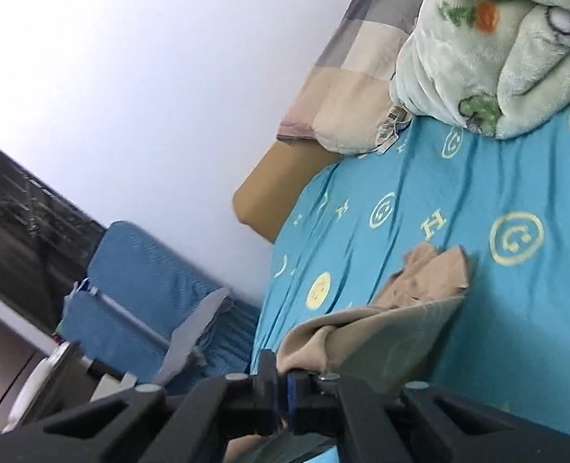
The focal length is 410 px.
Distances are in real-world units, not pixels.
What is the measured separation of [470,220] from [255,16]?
3.478 ft

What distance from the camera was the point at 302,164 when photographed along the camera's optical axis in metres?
1.244

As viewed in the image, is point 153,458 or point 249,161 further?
point 249,161

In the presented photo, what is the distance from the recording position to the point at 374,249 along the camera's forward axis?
0.655 m

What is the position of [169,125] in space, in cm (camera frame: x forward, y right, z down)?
(137.4, -40.9, -38.2)

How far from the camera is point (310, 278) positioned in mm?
811

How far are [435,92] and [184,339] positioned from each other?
1162 millimetres

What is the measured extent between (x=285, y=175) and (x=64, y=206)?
1.044 metres

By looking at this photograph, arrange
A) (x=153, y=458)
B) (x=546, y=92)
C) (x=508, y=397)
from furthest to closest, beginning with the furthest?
(x=546, y=92)
(x=508, y=397)
(x=153, y=458)

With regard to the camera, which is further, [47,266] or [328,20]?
[47,266]

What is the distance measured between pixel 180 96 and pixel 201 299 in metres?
0.779

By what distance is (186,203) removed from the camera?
1.490 m

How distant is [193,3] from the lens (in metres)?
1.196

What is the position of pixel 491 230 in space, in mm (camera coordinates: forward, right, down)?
(430, 241, -5)

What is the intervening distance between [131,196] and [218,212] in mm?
353

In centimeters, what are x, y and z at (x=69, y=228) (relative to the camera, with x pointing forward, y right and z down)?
(167.5, -98.7, -2.8)

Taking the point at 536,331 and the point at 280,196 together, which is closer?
the point at 536,331

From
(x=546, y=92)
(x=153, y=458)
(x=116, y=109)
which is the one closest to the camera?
(x=153, y=458)

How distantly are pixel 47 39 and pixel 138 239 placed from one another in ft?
2.962

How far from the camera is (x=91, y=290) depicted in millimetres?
1672

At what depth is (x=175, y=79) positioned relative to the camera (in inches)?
51.38

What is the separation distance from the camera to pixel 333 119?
1035mm

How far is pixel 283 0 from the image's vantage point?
46.40 inches
